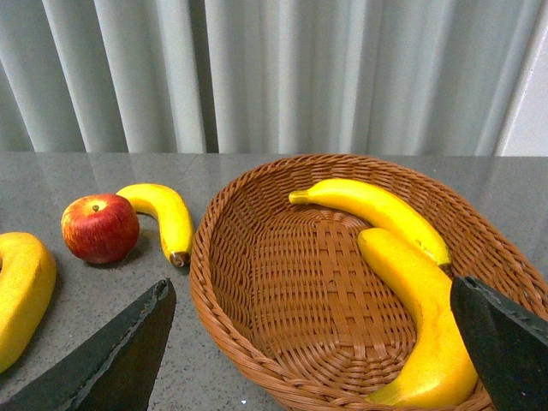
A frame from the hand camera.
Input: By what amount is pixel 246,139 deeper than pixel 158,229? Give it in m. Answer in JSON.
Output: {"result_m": 0.258}
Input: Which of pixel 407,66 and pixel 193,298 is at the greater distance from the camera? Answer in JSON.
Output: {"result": "pixel 407,66"}
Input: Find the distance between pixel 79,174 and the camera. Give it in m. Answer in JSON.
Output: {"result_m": 0.562}
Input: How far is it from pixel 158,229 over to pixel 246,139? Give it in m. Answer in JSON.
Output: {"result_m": 0.315}
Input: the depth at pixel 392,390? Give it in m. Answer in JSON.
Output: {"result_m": 0.188}
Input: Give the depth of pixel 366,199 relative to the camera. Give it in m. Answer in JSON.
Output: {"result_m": 0.382}
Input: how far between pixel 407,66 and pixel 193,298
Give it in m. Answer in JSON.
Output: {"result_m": 0.552}
